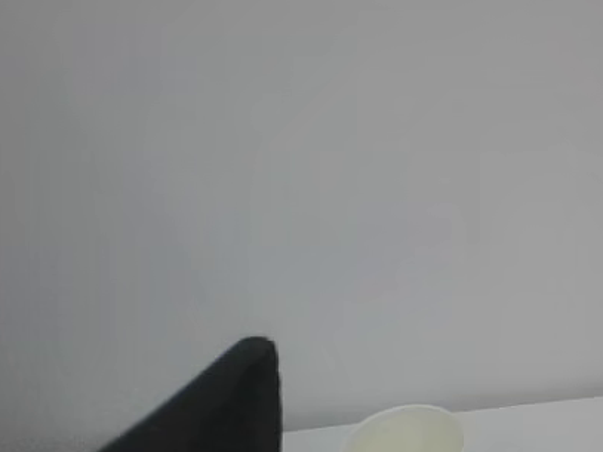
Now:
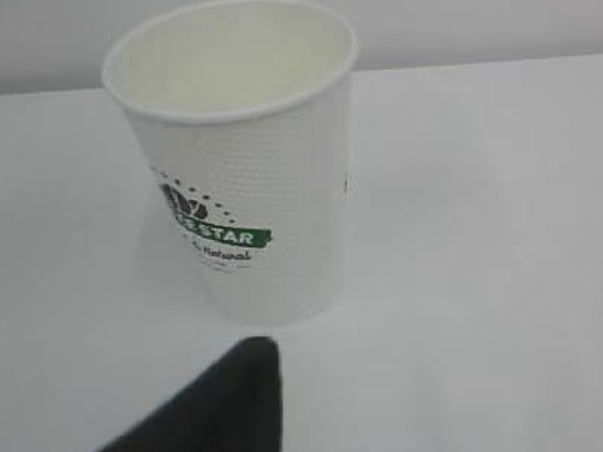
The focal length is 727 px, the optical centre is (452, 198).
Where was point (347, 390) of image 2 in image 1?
out of view
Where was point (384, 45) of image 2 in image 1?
[475, 389]
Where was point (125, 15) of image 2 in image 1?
[310, 381]
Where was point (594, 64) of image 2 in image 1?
out of view
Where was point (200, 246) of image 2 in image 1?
out of view
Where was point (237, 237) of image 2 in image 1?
out of view
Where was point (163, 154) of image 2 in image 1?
out of view
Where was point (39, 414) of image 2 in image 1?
out of view
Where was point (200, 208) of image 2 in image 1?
out of view
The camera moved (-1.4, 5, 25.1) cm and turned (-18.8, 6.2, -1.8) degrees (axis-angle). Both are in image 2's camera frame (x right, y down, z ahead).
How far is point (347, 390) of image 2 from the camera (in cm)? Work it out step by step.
Same point in image 1: out of view, so can't triangulate
Depth by eye: about 28.3 cm
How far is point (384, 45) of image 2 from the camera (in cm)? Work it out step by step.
Same point in image 1: (475, 389)
Lens distortion: small
Without the rotation = (475, 389) rotated by (18.8, -6.2, 1.8) degrees = (394, 146)
Shift in y = 146 - 45 = 101 px
Pixels from centre = 146 - 198 = -52 px
Depth = (focal length * move down - pixels from centre * move ahead) / shift = (727 * 5 - (-52) * 25.1) / 101 = (3635 - (-1305.2)) / 101 = 4940.2 / 101 = 48.9 cm
